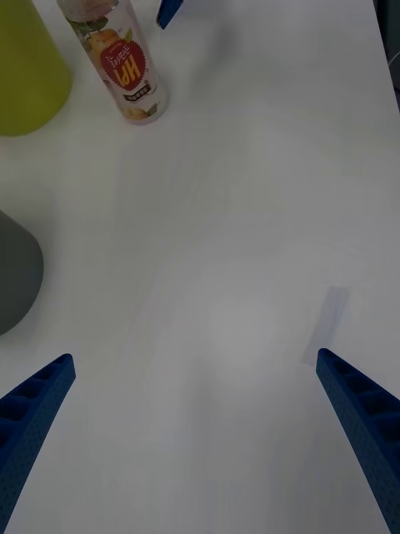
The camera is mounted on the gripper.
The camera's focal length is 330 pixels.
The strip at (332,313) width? About 20 mm.
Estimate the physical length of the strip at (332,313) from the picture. About 84 mm.
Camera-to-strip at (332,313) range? About 322 mm.
